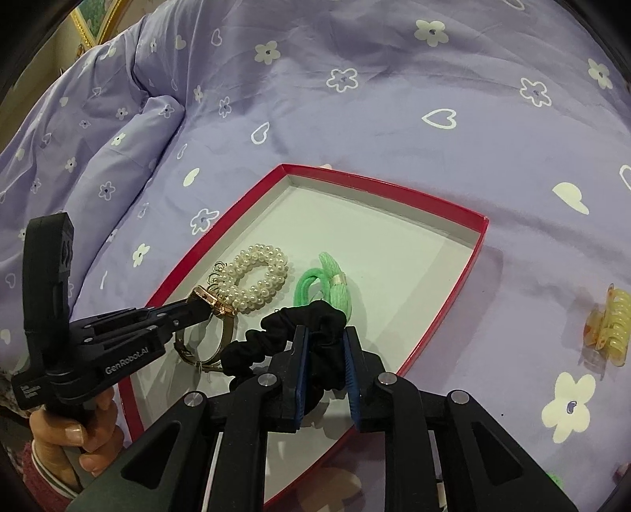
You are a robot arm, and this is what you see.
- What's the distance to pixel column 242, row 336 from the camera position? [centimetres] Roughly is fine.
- 17 centimeters.
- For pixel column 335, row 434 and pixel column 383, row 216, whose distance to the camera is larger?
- Probably pixel column 383, row 216.
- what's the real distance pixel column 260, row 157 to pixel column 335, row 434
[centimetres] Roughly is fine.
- They're about 30 centimeters apart.
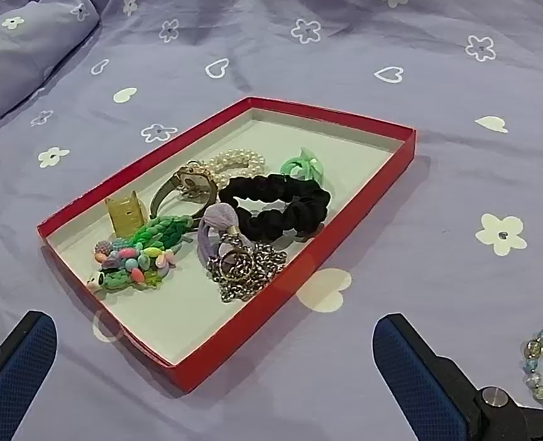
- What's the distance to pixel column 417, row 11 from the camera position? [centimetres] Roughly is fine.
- 44 centimeters.
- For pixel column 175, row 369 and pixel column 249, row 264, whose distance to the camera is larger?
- Probably pixel column 249, row 264.
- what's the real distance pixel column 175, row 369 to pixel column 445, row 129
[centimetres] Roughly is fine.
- They're about 32 centimeters apart.
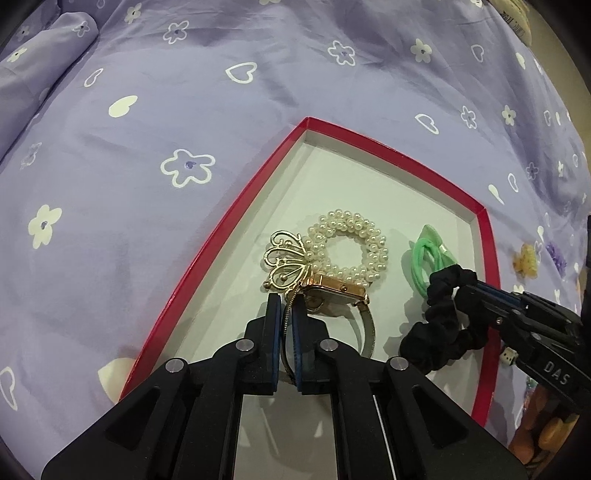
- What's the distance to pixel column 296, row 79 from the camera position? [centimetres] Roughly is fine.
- 21 centimeters.
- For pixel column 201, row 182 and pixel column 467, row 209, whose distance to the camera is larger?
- Probably pixel column 467, row 209.
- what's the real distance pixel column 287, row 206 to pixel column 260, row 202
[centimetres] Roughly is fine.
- They're about 2 centimeters apart.
